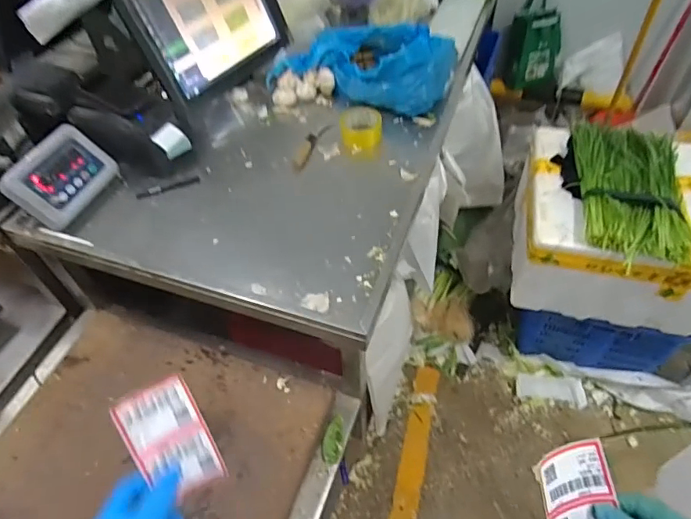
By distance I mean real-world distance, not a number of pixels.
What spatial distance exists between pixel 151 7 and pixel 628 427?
1741 millimetres

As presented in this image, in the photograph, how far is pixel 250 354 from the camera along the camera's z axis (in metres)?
1.093

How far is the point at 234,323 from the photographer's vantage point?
1207 mm

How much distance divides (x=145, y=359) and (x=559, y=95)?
2.108 metres

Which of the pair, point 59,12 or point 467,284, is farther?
point 467,284

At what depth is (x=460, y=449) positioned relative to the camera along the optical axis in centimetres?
146.3

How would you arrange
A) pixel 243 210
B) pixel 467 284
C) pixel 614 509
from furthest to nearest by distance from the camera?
pixel 467 284
pixel 243 210
pixel 614 509

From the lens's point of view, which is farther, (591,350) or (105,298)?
(591,350)

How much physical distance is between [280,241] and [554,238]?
63.8 centimetres

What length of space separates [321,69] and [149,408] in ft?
3.437

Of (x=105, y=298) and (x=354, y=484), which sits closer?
(x=105, y=298)

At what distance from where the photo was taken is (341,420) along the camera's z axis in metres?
1.035

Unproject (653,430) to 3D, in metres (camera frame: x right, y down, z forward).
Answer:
(0.944, 0.523, 1.480)

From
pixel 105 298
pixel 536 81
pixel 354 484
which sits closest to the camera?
pixel 105 298

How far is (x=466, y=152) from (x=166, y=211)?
103.2 cm

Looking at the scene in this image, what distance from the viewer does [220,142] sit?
3.834 ft

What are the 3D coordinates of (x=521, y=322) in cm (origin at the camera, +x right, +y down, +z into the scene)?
(58.5, 20.9, 160.5)

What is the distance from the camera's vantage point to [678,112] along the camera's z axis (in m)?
2.080

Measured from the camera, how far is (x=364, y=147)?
1124mm

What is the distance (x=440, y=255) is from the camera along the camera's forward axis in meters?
1.686

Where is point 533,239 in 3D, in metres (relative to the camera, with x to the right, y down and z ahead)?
(0.452, -0.048, 1.162)

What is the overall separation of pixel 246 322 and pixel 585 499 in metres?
0.867

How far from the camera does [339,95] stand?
4.134ft
